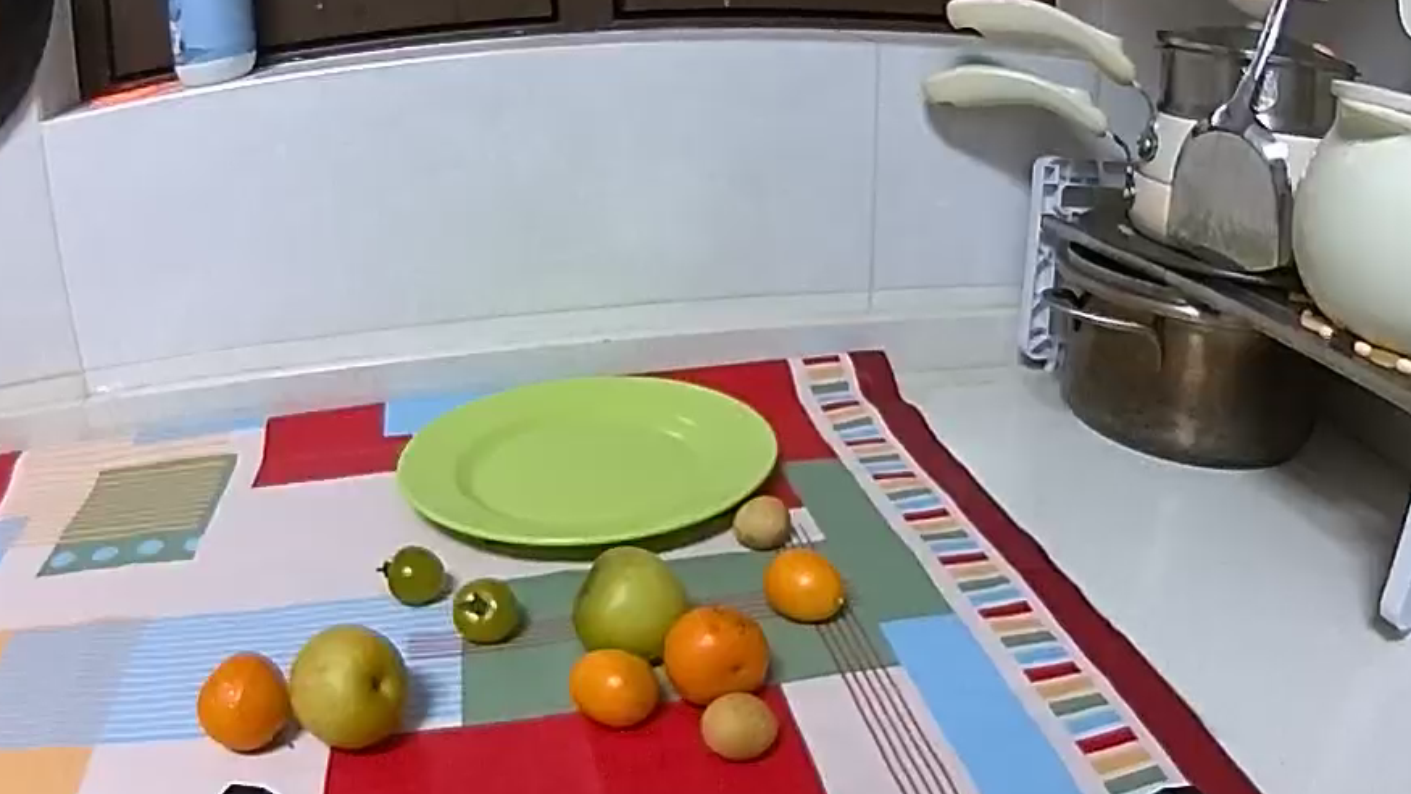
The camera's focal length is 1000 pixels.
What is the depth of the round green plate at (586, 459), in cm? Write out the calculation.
True size ≈ 22.0 cm
Edges: (399, 463), (774, 463)
Size in the image = 774 - 399 = 375 px
Depth = focal length × true size / size in the image = 1000 × 22.0 / 375 = 58.7 cm
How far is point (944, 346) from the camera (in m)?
0.742
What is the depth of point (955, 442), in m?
0.630
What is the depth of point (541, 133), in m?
0.625
